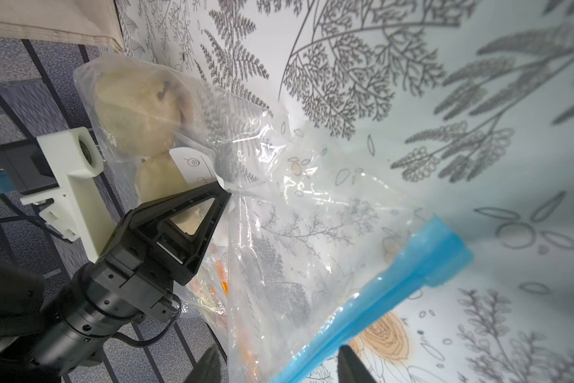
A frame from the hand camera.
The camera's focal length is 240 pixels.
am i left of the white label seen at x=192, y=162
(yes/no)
No

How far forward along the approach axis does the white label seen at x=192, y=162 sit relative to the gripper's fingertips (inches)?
6

